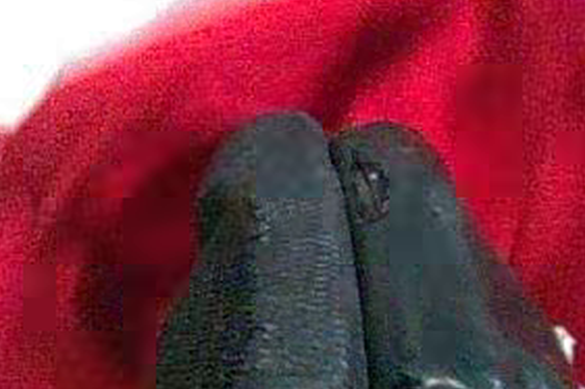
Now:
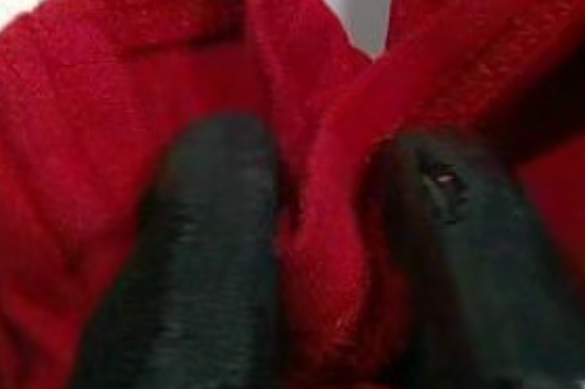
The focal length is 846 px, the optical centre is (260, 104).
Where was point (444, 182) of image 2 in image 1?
on the gripper
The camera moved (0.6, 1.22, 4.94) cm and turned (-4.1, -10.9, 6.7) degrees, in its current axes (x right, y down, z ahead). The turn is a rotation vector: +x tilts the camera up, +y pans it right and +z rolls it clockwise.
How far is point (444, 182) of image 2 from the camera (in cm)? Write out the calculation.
Match in image 1: it moves with the camera, so can't triangulate
Depth ≈ 7.7 cm
